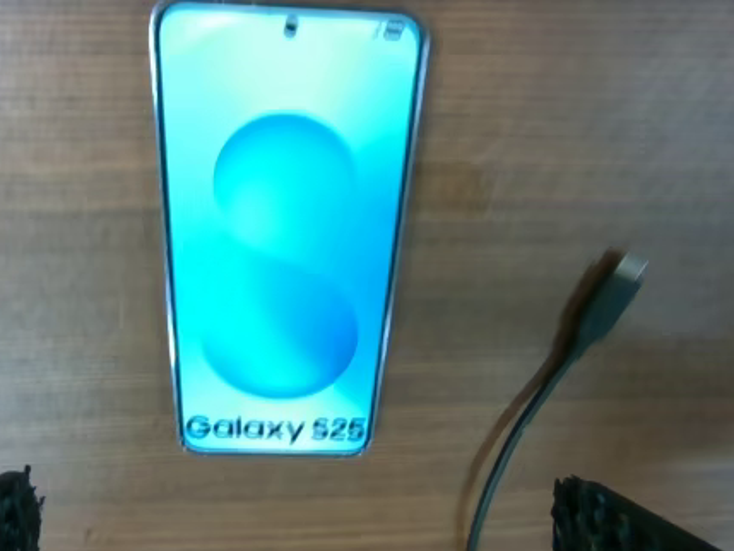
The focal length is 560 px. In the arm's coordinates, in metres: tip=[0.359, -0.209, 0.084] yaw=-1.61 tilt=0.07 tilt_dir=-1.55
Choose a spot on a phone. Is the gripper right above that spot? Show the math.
Phone: at (290, 82)
Going straight down, the gripper lands at: (285, 297)
Gap right in the picture ≈ 0.002 m
Gap up in the picture ≈ 0.062 m
Picture right, in the arm's axes = (cos(yaw), sin(yaw)) = (cos(-1.61), sin(-1.61)) = (-0.039, -0.999)
Picture up, in the arm's axes = (-sin(yaw), cos(yaw)) = (0.999, -0.039)
Move = gap right × picture right + gap up × picture up = 0.002 × (-0.039, -0.999) + 0.062 × (0.999, -0.039) = (0.062, -0.004) m
Goal = tip + move = (0.359, -0.209) + (0.062, -0.004) = (0.421, -0.213) m
Distance to move = √(0.062² + (-0.004)²) = 0.062 m
Lined up (within 0.02 m)? 0.062 ≥ 0.02, so no
